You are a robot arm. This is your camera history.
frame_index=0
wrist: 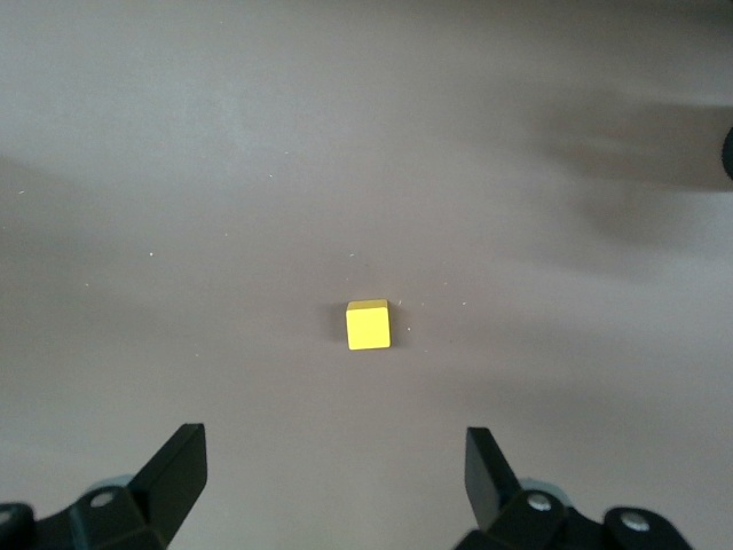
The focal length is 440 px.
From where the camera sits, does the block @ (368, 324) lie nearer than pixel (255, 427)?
yes
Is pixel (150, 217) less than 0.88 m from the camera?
yes
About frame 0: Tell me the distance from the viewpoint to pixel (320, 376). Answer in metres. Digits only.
0.595
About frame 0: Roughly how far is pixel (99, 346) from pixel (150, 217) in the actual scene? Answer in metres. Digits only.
0.199
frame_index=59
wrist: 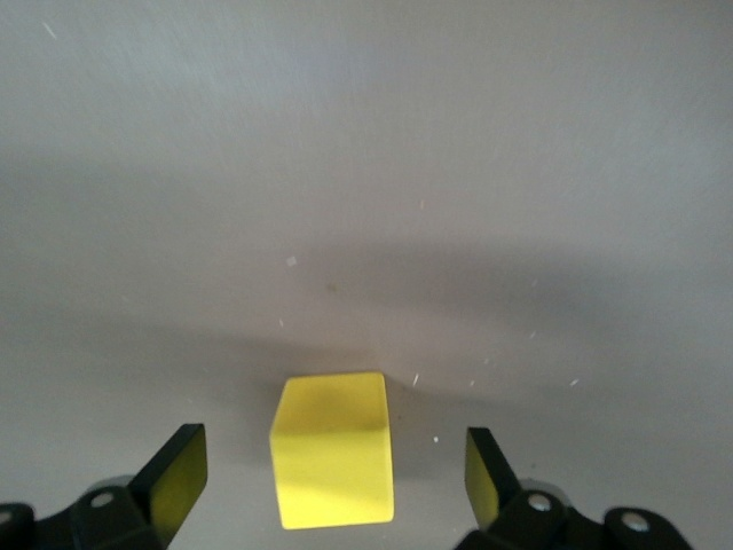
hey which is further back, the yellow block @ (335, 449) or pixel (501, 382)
pixel (501, 382)
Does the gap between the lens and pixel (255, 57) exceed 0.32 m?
no
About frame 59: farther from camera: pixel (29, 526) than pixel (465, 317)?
no
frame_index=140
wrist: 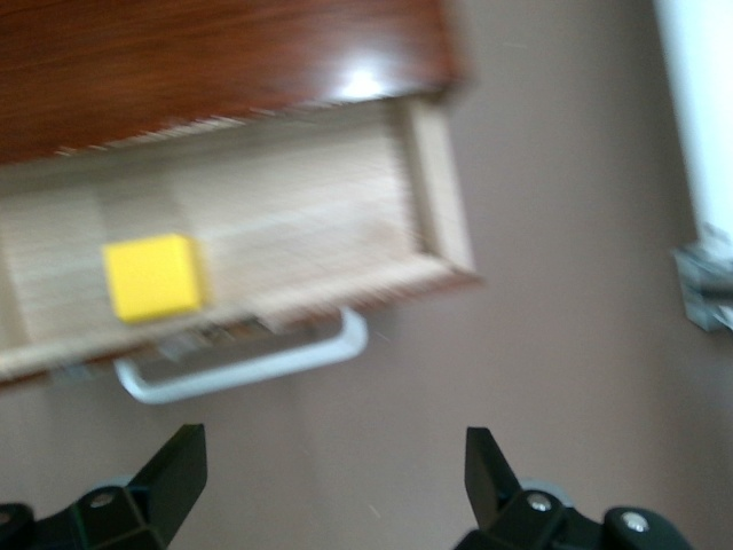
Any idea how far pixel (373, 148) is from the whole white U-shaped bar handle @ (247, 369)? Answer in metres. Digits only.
0.194
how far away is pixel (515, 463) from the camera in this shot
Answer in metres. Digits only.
0.503
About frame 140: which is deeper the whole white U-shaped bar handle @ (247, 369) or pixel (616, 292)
pixel (616, 292)
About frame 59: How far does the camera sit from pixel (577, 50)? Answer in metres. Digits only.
0.188
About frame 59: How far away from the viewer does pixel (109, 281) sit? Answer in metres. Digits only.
0.216
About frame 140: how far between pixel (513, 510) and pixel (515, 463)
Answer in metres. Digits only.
0.452
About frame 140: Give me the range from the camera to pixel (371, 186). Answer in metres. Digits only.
0.353
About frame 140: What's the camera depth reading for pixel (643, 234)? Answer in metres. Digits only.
0.526
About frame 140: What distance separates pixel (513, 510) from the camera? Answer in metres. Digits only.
0.102
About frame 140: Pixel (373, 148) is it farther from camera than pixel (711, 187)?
no
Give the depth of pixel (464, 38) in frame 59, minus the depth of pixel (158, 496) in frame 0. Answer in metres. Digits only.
0.070
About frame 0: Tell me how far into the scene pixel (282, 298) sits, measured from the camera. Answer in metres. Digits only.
0.581
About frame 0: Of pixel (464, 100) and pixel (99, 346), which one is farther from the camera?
pixel (99, 346)
